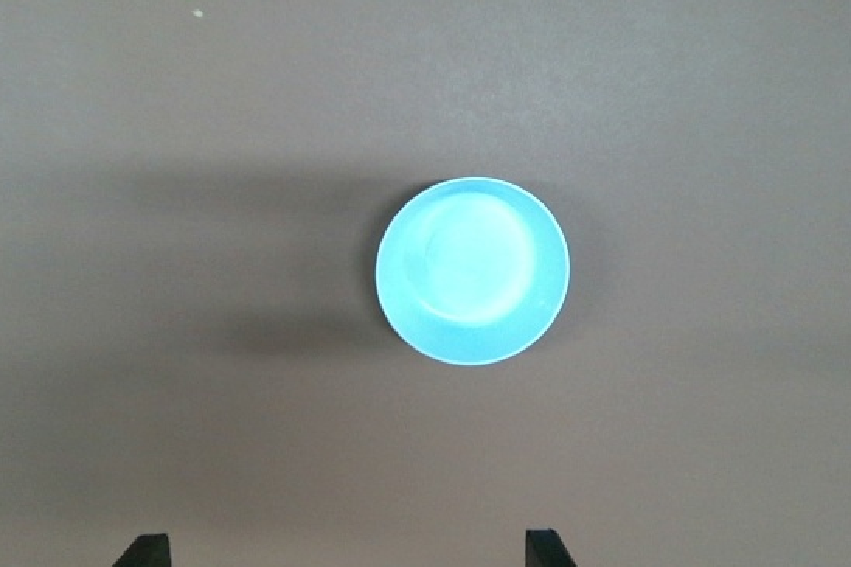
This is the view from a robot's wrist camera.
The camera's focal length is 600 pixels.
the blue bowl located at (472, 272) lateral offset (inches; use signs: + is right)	2.8
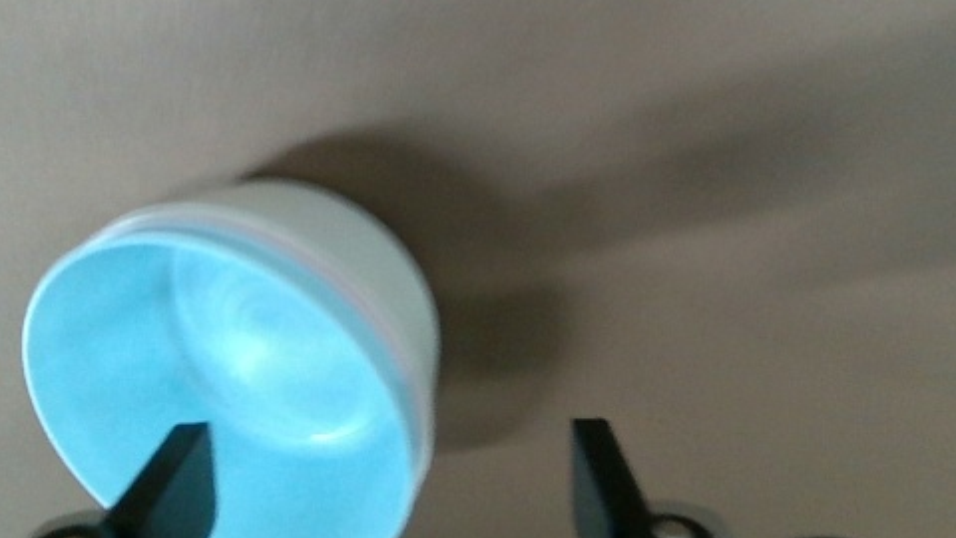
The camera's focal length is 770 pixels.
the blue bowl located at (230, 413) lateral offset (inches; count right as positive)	-2.2
